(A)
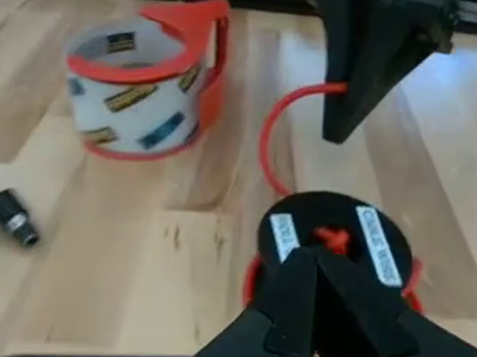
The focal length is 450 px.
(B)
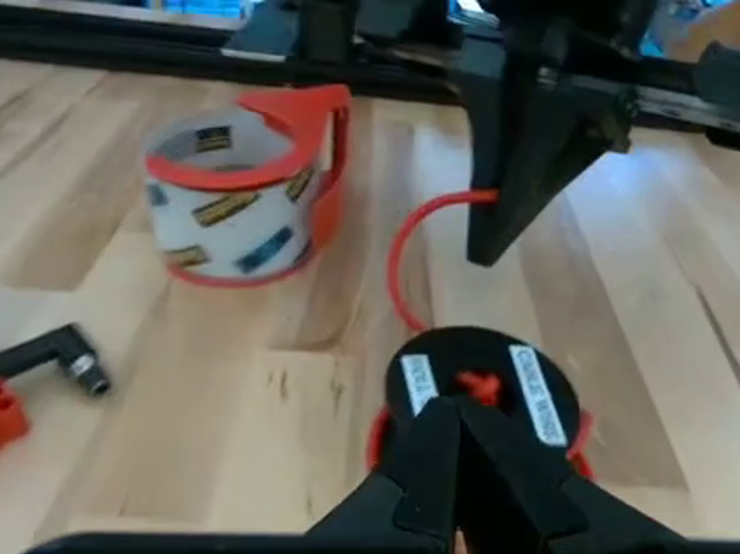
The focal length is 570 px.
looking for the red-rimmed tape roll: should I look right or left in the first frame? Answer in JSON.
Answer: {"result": "left"}
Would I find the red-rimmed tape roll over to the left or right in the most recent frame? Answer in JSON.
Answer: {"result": "left"}
